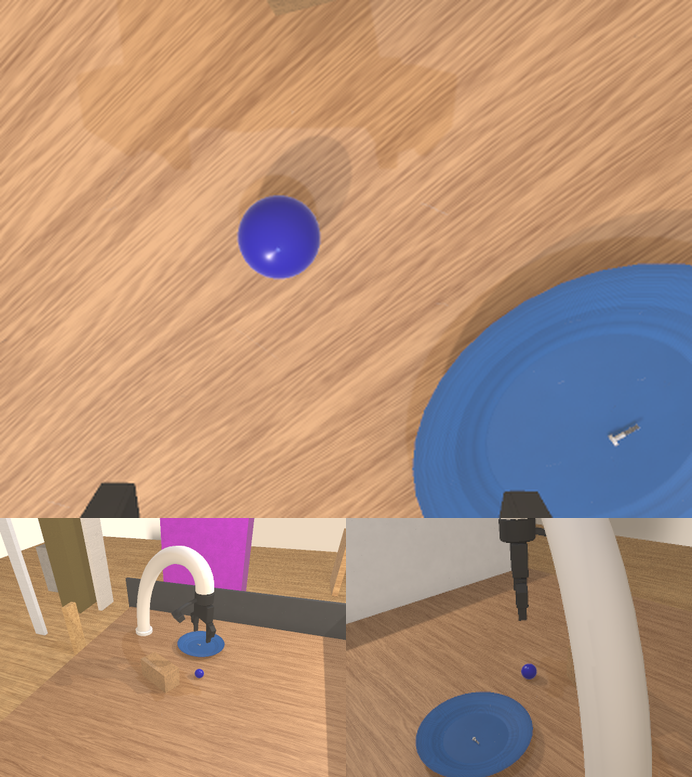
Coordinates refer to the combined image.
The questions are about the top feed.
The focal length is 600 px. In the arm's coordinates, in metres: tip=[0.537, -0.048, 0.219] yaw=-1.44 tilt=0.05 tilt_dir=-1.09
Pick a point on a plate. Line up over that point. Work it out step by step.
Plate: at (604, 378)
Spot straight below the gripper: (307, 258)
Gap right in the image ≈ 0.172 m
Gap up in the image ≈ -0.070 m
Image right, in the arm's axes = (cos(yaw), sin(yaw)) = (cos(-1.44), sin(-1.44)) = (0.130, -0.991)
Image up, in the arm's axes = (-sin(yaw), cos(yaw)) = (0.991, 0.130)
Move = gap right × image right + gap up × image up = 0.172 × (0.130, -0.991) + (-0.070) × (0.991, 0.130) = (-0.047, -0.180) m
New position = tip + move = (0.537, -0.048) + (-0.047, -0.180) = (0.490, -0.228) m
Distance to move = √((-0.047)² + (-0.180)²) = 0.186 m
Lined up before the move (within 0.02 m)? 0.186 ≥ 0.02, so no
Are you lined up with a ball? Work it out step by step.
Ball: at (279, 237)
Spot straight below the gripper: (307, 258)
Gap right in the image ≈ -0.013 m
Gap up in the image ≈ 0.023 m
Image right, in the arm's axes = (cos(yaw), sin(yaw)) = (cos(-1.44), sin(-1.44)) = (0.130, -0.991)
Image up, in the arm's axes = (-sin(yaw), cos(yaw)) = (0.991, 0.130)
Move = gap right × image right + gap up × image up = -0.013 × (0.130, -0.991) + 0.023 × (0.991, 0.130) = (0.021, 0.016) m
New position = tip + move = (0.537, -0.048) + (0.021, 0.016) = (0.558, -0.032) m
Distance to move = √(0.021² + 0.016²) = 0.026 m
Lined up (within 0.02 m)? 0.026 ≥ 0.02, so no
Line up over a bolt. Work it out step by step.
Bolt: at (623, 434)
Spot straight below the gripper: (307, 258)
Gap right in the image ≈ 0.189 m
Gap up in the image ≈ -0.107 m
Image right, in the arm's axes = (cos(yaw), sin(yaw)) = (cos(-1.44), sin(-1.44)) = (0.130, -0.991)
Image up, in the arm's axes = (-sin(yaw), cos(yaw)) = (0.991, 0.130)
Move = gap right × image right + gap up × image up = 0.189 × (0.130, -0.991) + (-0.107) × (0.991, 0.130) = (-0.081, -0.201) m
New position = tip + move = (0.537, -0.048) + (-0.081, -0.201) = (0.456, -0.249) m
Distance to move = √((-0.081)² + (-0.201)²) = 0.217 m
Lined up before the move (within 0.02 m)? 0.217 ≥ 0.02, so no
